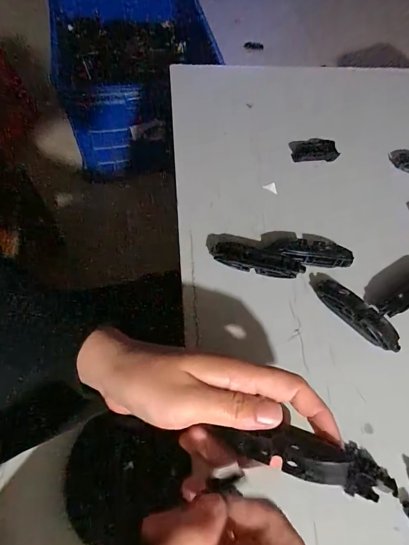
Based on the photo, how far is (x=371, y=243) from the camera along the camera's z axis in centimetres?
37.2

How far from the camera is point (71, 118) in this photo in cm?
24.6

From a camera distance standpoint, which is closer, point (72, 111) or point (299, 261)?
point (72, 111)

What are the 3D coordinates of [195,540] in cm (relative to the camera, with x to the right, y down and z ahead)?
(-0.4, 11.4, 14.4)

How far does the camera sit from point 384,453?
0.248m

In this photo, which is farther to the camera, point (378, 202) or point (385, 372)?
point (378, 202)

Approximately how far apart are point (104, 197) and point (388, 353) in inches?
11.30

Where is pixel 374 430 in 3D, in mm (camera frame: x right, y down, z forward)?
(129, 119, 255)

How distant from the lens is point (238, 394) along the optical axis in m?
0.190

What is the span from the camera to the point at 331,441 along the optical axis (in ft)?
0.618

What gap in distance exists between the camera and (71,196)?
0.318 meters

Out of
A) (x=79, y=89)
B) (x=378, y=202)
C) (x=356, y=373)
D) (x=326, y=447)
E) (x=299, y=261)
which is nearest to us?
(x=326, y=447)

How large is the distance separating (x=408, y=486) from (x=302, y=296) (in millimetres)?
154

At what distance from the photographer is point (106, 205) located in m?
0.332

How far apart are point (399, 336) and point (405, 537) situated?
0.137 metres

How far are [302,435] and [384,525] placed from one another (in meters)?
0.109

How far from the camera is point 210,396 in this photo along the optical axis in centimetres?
18.3

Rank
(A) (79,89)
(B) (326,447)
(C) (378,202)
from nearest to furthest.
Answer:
(B) (326,447) < (A) (79,89) < (C) (378,202)

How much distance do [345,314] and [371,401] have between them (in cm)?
6.9

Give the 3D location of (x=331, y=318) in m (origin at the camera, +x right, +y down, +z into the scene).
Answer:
(0.107, 0.039, 0.283)

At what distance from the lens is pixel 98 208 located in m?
0.333

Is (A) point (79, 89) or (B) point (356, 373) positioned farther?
(B) point (356, 373)
